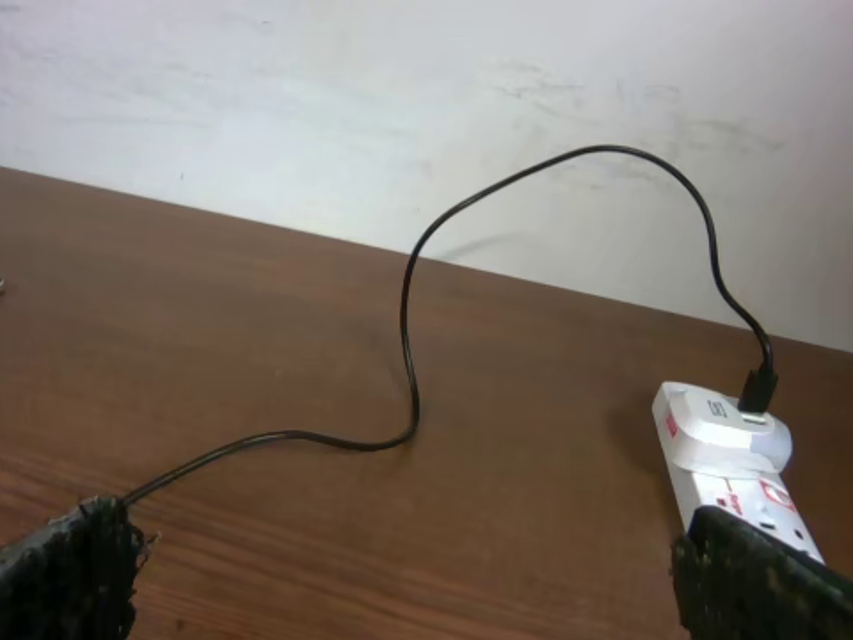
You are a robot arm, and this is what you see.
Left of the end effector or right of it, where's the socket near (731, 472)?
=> right
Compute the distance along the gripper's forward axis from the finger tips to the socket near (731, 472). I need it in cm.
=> 20.3 centimetres
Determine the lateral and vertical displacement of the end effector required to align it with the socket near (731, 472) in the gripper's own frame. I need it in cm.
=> right by 18.9 centimetres, down by 15.5 centimetres
